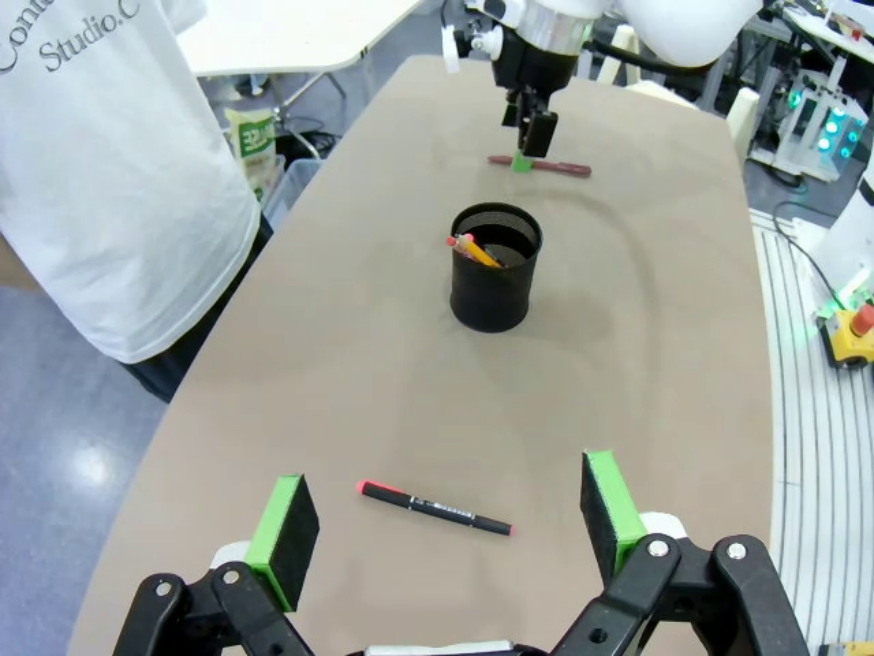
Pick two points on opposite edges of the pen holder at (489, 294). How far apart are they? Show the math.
True size ≈ 12.6 cm
Opposite edges: (496, 202), (496, 331)
Size in the image = 331 − 202 = 129 px
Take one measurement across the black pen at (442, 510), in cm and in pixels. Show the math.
True size ≈ 13.5 cm
Opposite edges: (358, 485), (512, 532)
Size in the image = √((512 − 358)² + (532 − 485)²) = 161 px
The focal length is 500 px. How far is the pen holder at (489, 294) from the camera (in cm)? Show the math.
Distance = focal length × true size ÷ size in the image = 500 × 12.6 ÷ 129 = 48.8 cm
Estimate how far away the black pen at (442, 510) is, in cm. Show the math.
Distance = focal length × true size ÷ size in the image = 500 × 13.5 ÷ 161 = 41.9 cm
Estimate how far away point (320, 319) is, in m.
0.51
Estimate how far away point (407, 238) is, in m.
0.57
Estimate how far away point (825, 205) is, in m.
1.98
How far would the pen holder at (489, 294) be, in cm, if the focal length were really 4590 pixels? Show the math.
Distance = focal length × true size ÷ size in the image = 4590 × 12.6 ÷ 129 = 448.3 cm
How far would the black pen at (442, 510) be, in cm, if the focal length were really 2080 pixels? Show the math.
Distance = focal length × true size ÷ size in the image = 2080 × 13.5 ÷ 161 = 174.4 cm
